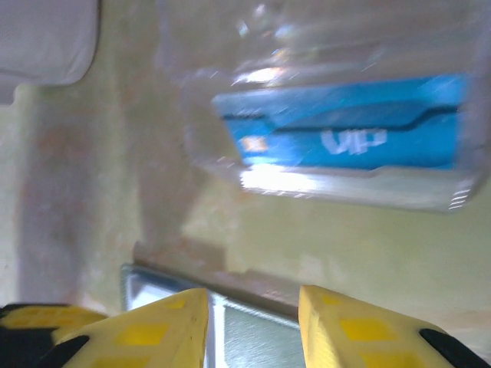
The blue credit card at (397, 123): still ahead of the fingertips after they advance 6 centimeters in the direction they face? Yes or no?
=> No
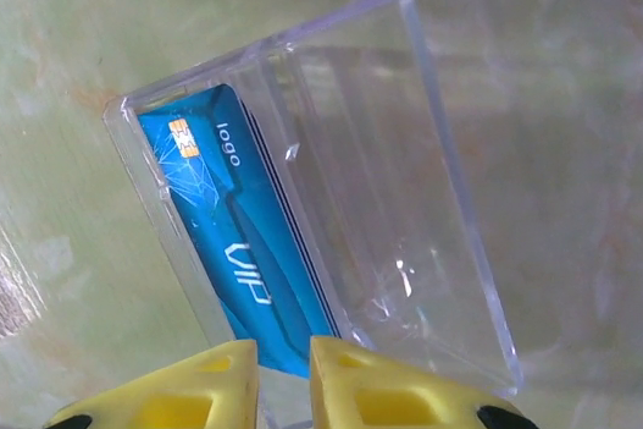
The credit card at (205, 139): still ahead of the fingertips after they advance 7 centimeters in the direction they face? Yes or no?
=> No
